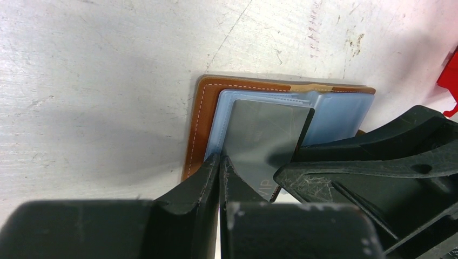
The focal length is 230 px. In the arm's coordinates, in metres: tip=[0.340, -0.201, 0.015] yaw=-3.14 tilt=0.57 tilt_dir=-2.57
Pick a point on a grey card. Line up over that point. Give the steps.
Grey card: at (264, 135)
Where the gripper would land: (214, 151)
Offset right in the image ≈ 0.032 m
Offset up in the image ≈ 0.011 m
Image right, in the arm's axes = (cos(yaw), sin(yaw)) = (cos(-3.14), sin(-3.14)) = (-1.000, -0.002)
Image up, in the arm's axes = (-sin(yaw), cos(yaw)) = (0.002, -1.000)
Move = offset right × image right + offset up × image up = 0.032 × (-1.000, -0.002) + 0.011 × (0.002, -1.000) = (-0.032, -0.011) m
Target = tip + move = (0.340, -0.201) + (-0.032, -0.011) = (0.308, -0.212) m
Distance to move = √((-0.032)² + (-0.011)²) = 0.034 m
Lined up before moving (within 0.02 m)? 0.034 ≥ 0.02, so no
